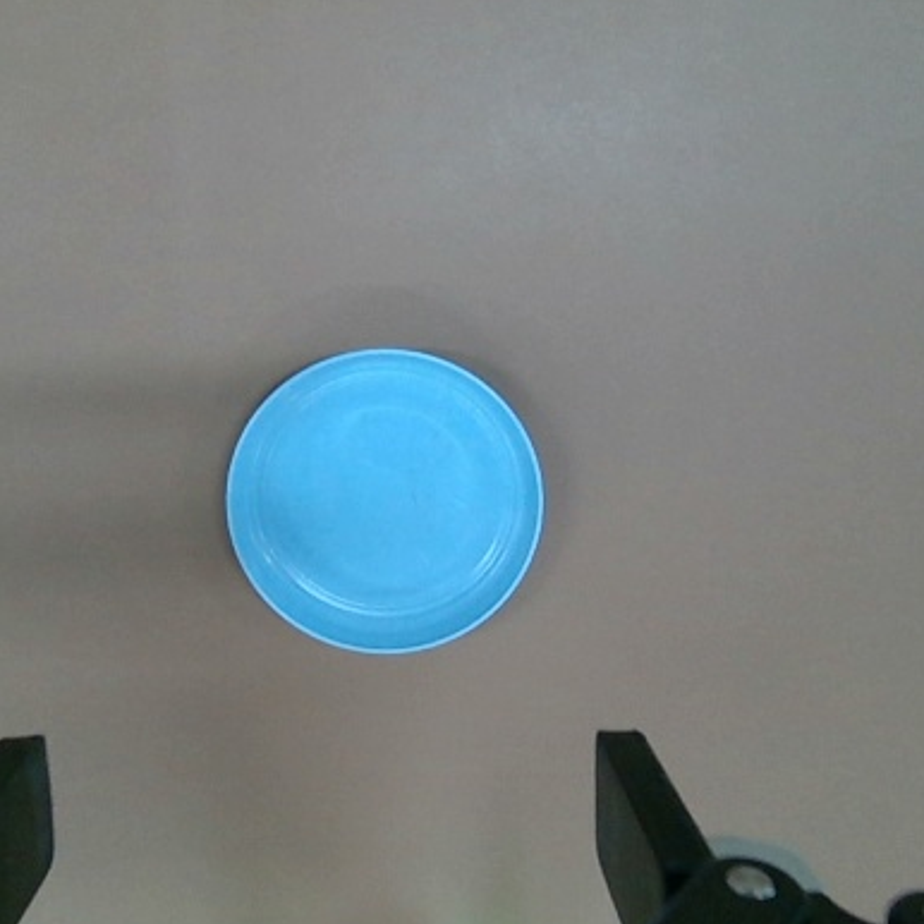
Guess how far the blue plate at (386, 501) is from the lens. (in inches) No need to be exact.
Answer: Around 23 inches.
On which side, left or right, of the fingers is the blue plate?
Answer: Right, no doubt.
